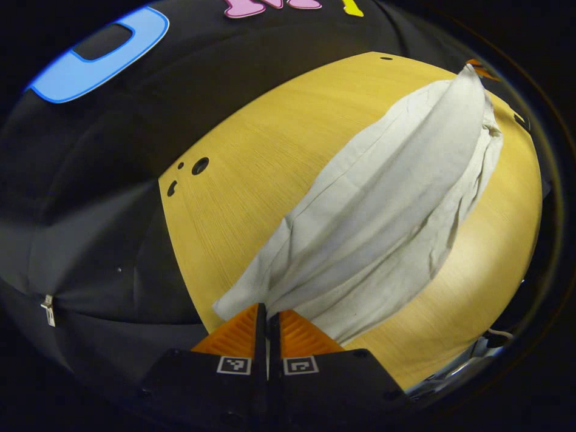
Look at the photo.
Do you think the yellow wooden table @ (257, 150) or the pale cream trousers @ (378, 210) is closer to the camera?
the pale cream trousers
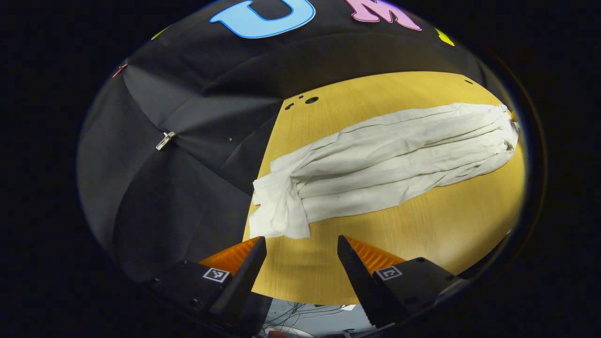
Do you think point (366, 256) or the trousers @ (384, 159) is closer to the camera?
point (366, 256)
